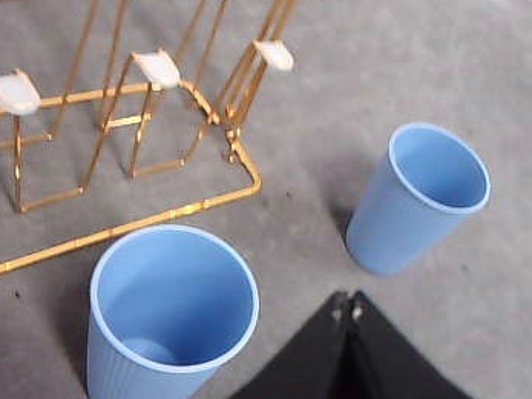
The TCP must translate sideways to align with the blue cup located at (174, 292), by 10.1 centimeters to the left.
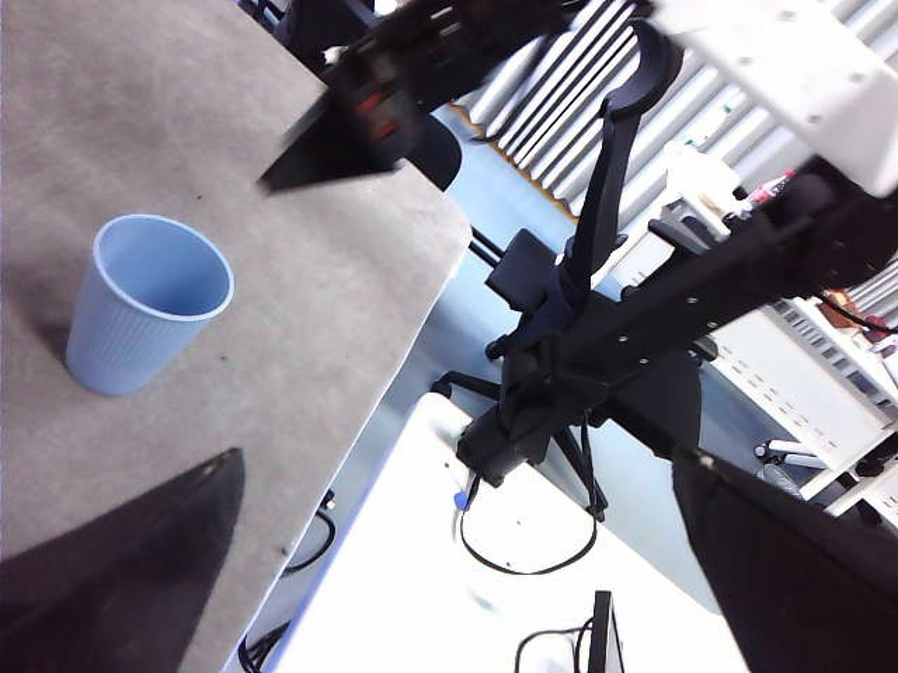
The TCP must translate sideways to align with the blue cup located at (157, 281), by 20.6 centimeters to the left.
